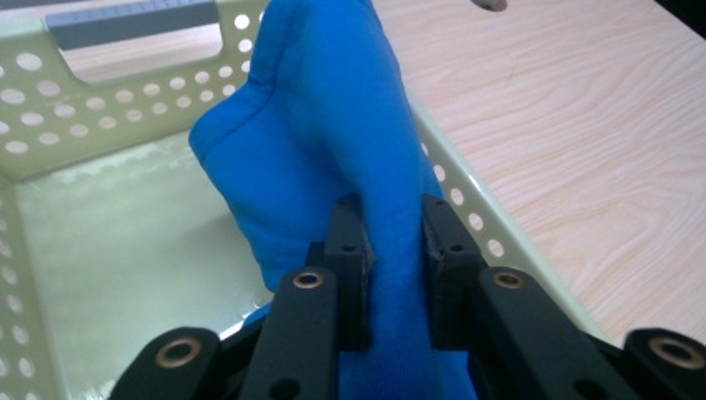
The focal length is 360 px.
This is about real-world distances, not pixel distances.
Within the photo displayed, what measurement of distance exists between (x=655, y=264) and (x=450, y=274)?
28.0 centimetres

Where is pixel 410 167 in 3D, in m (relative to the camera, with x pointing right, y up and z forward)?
(0.015, 0.009, 0.096)

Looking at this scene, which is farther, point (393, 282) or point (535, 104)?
point (535, 104)

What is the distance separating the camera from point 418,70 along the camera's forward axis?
323mm

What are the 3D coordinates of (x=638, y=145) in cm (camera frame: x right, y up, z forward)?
(26.0, 5.0, 32.7)

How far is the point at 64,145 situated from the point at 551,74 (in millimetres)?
405

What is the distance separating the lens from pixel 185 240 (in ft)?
0.686

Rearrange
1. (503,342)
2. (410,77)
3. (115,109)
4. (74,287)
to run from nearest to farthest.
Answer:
(503,342) < (74,287) < (115,109) < (410,77)

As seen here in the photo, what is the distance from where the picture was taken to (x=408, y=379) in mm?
79

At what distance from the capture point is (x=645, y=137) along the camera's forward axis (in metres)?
0.335

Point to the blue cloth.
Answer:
[333, 142]

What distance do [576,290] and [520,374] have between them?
9.07 inches

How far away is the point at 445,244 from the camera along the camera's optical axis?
78 millimetres

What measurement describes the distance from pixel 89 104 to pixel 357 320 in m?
0.208

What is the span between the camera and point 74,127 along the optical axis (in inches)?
8.05

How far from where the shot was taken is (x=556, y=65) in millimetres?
364

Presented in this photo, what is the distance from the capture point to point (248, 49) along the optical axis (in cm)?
22.8

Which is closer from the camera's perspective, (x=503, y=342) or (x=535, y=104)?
(x=503, y=342)
